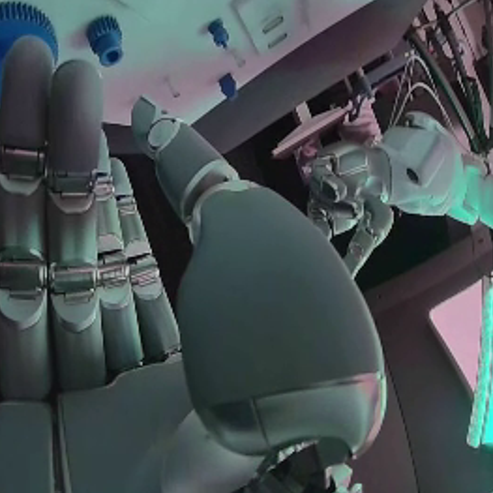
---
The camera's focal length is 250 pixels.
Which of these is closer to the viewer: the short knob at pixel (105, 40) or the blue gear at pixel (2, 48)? the blue gear
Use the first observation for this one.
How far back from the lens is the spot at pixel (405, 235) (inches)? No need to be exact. 109 in
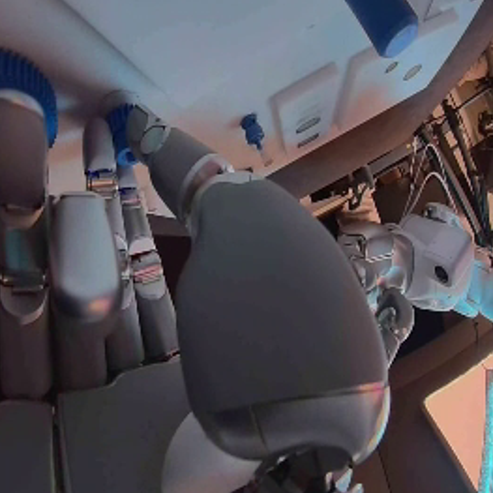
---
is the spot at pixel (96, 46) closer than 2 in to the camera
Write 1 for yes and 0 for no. 0
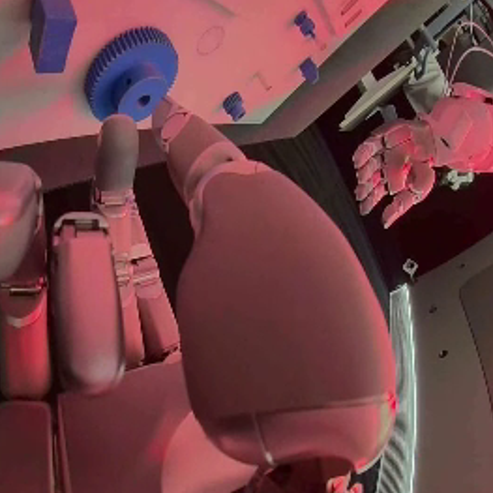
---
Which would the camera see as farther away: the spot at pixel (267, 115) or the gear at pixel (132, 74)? the spot at pixel (267, 115)
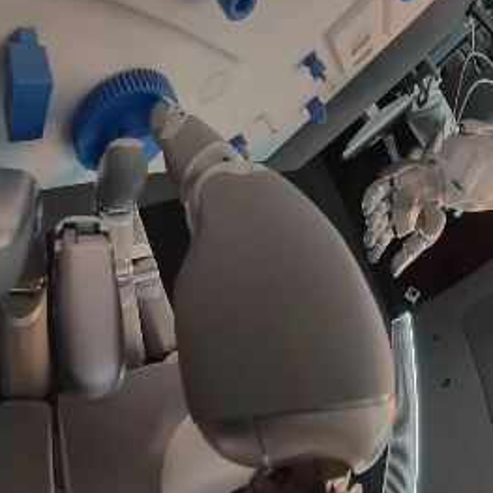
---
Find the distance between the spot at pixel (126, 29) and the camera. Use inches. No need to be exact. 3 in
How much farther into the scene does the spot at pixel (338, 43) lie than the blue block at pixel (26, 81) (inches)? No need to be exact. 6 in
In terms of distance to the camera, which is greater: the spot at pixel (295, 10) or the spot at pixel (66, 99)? the spot at pixel (295, 10)
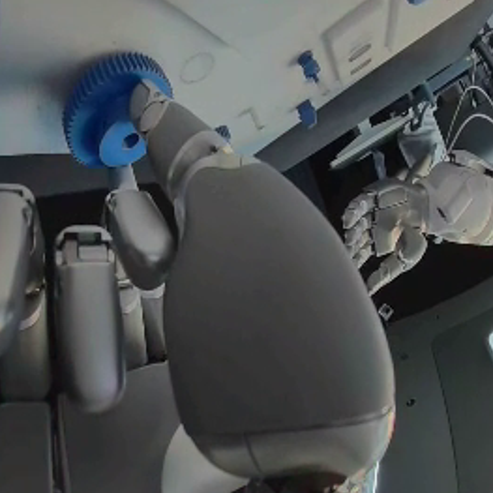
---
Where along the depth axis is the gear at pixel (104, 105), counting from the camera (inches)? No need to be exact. 4 in
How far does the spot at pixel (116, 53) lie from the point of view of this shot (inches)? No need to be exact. 4 in
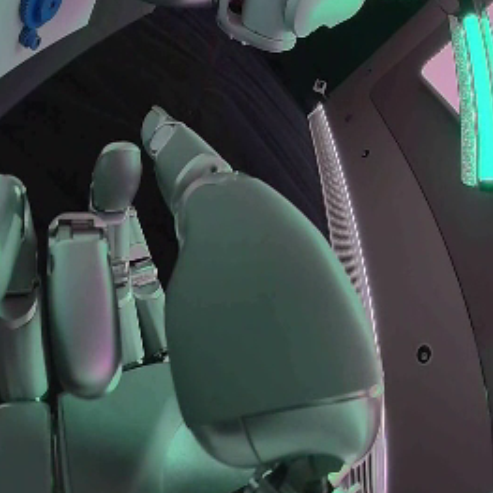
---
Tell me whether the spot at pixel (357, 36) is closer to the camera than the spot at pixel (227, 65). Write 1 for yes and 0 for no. 0
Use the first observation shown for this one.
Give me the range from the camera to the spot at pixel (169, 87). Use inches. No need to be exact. 10 in
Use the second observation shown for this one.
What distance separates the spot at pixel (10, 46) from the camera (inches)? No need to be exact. 2 in
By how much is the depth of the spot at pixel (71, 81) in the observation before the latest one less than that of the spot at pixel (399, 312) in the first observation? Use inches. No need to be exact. 88 in
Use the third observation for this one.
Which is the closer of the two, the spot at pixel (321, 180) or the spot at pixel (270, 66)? the spot at pixel (270, 66)
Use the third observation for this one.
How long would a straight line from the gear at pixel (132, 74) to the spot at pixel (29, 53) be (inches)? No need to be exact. 2 in
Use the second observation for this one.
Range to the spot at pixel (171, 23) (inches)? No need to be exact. 3 in
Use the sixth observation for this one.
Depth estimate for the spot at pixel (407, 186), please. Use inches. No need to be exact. 65 in
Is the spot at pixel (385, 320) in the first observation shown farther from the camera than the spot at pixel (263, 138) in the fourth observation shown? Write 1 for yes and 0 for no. 1
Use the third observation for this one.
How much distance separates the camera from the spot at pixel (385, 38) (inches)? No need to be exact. 17 in
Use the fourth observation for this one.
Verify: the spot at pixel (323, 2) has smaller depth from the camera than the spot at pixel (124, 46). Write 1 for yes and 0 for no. 0
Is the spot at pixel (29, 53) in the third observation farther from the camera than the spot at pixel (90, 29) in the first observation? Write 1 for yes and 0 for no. 0
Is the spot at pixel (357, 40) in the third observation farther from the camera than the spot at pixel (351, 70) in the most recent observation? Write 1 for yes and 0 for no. 0
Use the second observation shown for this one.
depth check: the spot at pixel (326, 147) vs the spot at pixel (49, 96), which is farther the spot at pixel (326, 147)
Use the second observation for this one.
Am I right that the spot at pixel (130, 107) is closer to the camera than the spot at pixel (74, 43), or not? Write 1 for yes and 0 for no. 0
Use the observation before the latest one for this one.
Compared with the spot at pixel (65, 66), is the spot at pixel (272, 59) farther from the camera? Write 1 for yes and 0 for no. 1
